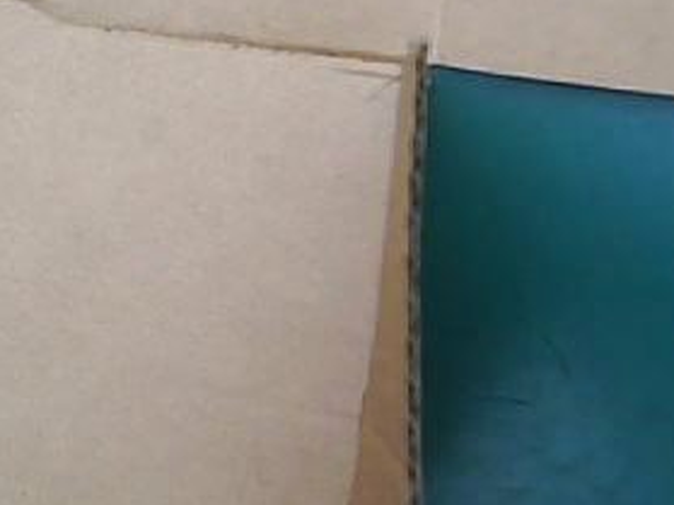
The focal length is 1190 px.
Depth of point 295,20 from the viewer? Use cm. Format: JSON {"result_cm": 22.6}
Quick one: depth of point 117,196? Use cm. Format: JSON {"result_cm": 23.8}
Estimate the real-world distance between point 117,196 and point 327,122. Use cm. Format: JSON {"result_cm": 4.6}
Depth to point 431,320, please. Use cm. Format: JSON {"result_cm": 22.7}
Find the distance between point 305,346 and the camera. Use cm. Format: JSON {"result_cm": 23.2}
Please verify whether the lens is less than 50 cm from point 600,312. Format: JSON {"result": true}
